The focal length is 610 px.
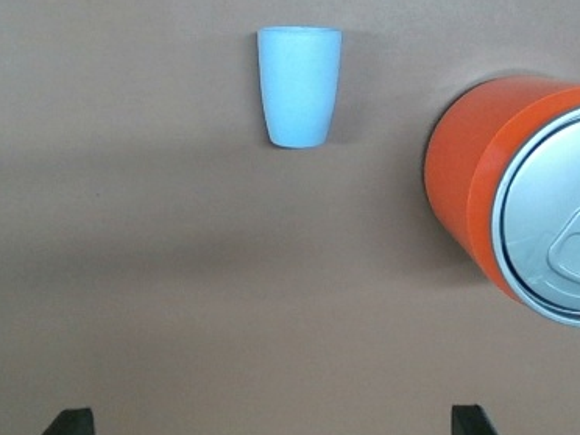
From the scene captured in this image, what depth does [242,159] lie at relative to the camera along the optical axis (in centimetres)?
61.7

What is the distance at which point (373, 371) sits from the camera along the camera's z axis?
677mm

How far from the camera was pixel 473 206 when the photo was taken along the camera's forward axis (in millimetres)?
448

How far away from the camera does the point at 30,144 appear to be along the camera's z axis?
0.62 meters

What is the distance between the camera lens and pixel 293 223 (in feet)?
2.08

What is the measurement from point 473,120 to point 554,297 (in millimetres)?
162

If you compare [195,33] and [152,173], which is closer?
[195,33]

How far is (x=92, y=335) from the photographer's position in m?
0.68

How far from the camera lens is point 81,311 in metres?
0.67

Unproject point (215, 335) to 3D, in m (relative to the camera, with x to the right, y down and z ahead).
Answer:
(-0.081, 0.129, 0.671)

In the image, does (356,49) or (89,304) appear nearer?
(356,49)

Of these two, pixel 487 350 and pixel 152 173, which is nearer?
pixel 152 173

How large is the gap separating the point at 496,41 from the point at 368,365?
14.53 inches

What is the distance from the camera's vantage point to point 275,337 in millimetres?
669

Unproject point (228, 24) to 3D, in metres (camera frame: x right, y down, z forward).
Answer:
(-0.059, -0.188, 0.580)

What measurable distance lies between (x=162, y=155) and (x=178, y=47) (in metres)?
0.11

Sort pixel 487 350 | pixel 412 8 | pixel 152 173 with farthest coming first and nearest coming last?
pixel 487 350, pixel 152 173, pixel 412 8

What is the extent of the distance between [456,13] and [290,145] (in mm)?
205

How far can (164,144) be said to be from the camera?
615 mm

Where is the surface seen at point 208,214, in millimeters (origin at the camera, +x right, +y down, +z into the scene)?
(-85, -4, 633)

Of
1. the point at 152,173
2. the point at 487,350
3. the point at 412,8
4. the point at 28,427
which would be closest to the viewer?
the point at 412,8

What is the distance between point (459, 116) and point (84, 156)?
37.2 centimetres

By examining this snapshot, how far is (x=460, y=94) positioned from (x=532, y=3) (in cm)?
10.8
